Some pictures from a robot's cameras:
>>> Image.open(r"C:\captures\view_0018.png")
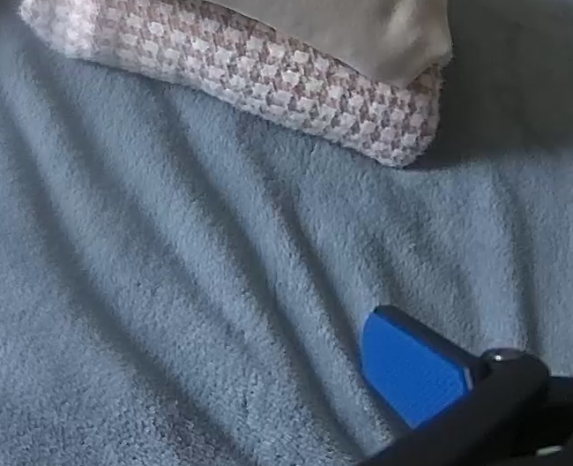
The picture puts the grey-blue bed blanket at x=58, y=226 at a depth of 337 mm.
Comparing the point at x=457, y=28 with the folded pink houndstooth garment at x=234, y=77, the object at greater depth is the point at x=457, y=28.
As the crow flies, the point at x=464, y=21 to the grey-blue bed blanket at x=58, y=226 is 393 mm.
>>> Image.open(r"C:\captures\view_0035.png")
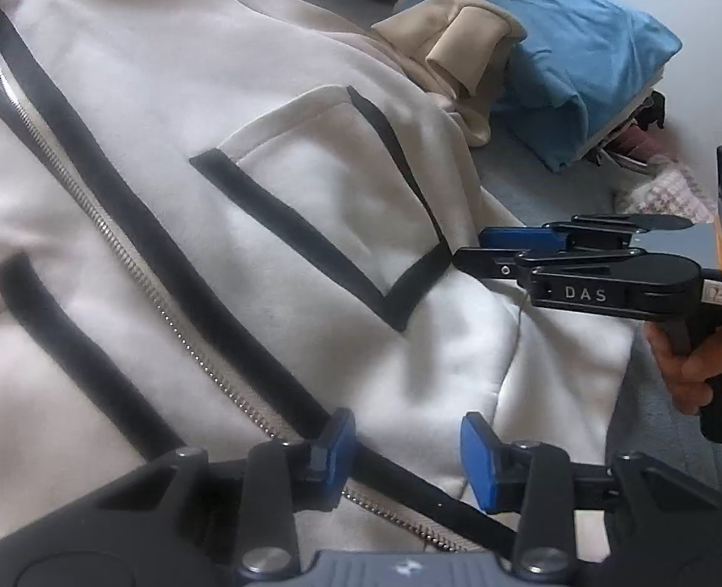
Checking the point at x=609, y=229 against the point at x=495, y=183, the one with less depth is the point at x=609, y=229.
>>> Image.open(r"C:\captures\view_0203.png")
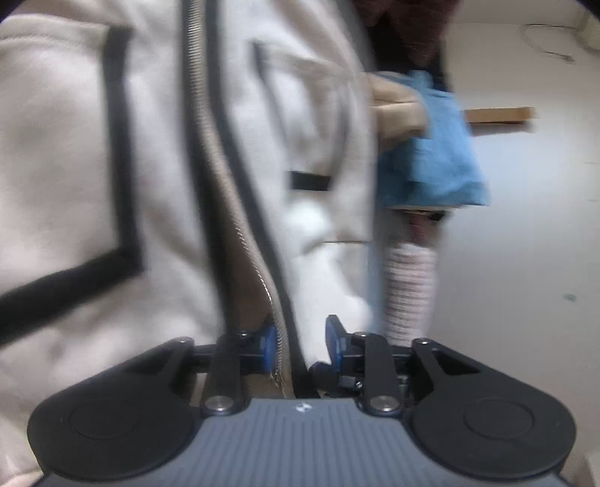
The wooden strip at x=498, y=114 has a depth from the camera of 1239 mm.
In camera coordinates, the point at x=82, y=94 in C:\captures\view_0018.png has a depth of 393 mm.
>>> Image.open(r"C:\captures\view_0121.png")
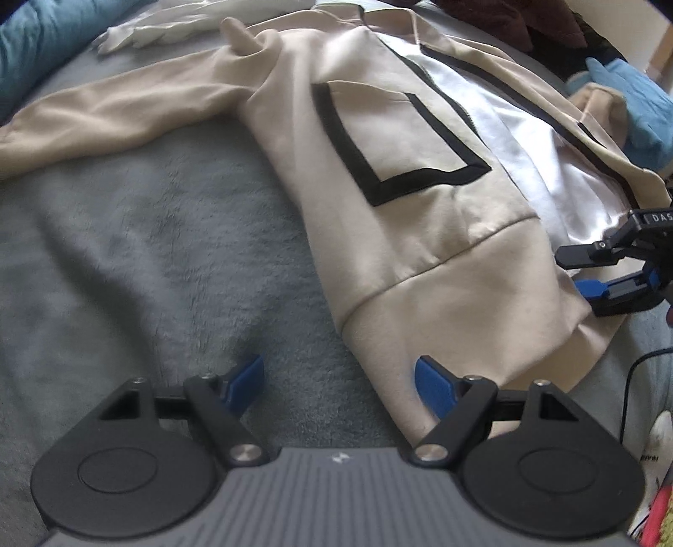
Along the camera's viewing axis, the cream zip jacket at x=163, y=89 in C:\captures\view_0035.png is 227 mm out.
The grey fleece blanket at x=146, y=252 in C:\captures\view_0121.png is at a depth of 171 mm.
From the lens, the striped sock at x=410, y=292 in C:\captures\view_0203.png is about 487 mm away.
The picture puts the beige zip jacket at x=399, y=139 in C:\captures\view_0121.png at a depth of 201 mm.
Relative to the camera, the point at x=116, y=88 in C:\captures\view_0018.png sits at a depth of 401 mm.
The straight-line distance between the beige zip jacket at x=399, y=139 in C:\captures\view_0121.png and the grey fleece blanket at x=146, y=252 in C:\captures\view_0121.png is 186 mm.
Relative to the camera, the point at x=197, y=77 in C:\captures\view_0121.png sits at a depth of 248 mm.
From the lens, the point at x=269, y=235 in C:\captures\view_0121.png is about 189 mm away.
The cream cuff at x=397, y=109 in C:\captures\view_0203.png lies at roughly 326 mm from the camera.
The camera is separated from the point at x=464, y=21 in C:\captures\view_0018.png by 546 mm.
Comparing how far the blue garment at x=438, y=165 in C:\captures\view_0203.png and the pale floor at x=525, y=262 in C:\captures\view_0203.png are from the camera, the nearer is the blue garment.
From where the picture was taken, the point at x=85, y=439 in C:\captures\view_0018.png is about 279 mm away.
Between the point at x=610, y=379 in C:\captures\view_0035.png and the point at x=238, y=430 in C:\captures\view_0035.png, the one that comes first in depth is the point at x=238, y=430 in C:\captures\view_0035.png.
